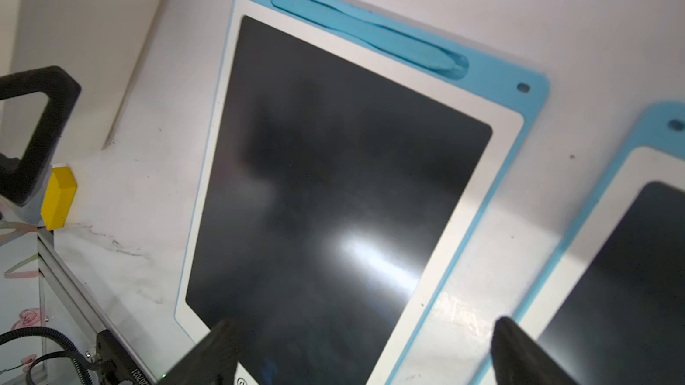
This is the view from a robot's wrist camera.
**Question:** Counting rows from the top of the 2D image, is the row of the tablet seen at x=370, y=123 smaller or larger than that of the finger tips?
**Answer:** Smaller.

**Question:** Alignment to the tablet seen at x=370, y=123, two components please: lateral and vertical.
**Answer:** 3mm right, 42mm up.

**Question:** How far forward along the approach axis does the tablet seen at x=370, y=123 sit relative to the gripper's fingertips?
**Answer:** 86mm.

